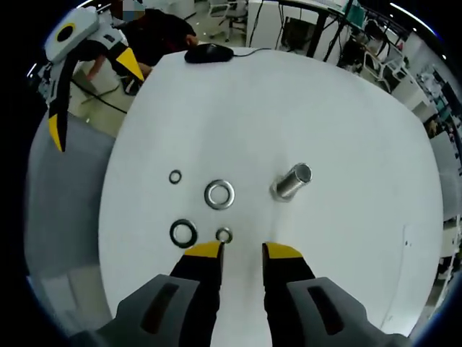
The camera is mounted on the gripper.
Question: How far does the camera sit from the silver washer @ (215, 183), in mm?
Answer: approximately 178mm

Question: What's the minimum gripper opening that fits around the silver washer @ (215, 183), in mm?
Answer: approximately 34mm

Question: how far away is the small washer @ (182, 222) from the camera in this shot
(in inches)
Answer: approximately 6.5in

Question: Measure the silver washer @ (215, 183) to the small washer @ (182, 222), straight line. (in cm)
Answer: approximately 6.0cm

